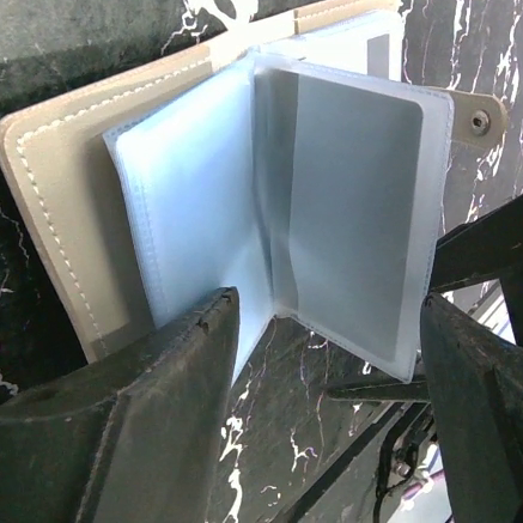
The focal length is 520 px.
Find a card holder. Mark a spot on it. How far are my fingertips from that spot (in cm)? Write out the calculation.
Where the fingertips would meet: pixel (327, 302), depth ≈ 14.9 cm
Card holder: pixel (283, 170), depth ≈ 15.2 cm
Forward = object depth - fingertip depth = 15.2 - 14.9 = 0.3 cm
Right of the fingertips ≈ -1.3 cm
Down from the fingertips ≈ -3.8 cm
Straight-line distance = √(forward² + right² + down²) = √(0.3² + (-1.3)² + (-3.8)²) = 4.0 cm
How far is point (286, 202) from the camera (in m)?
0.157
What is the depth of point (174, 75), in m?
0.120
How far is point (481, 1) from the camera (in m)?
0.278
